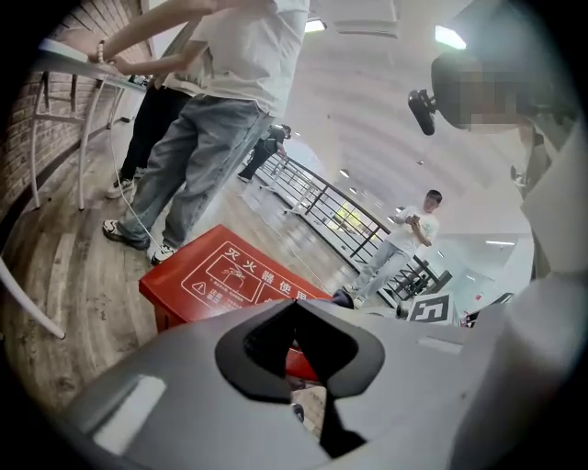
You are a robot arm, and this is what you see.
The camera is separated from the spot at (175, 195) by 1.5 feet.
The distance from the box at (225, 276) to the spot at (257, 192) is 9.1 feet.
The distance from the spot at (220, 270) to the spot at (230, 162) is 1.5 feet.
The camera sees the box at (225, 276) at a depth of 0.7 feet.
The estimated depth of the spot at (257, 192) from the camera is 9.0 feet.
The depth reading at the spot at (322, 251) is 7.6 feet.
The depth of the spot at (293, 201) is 11.2 feet.
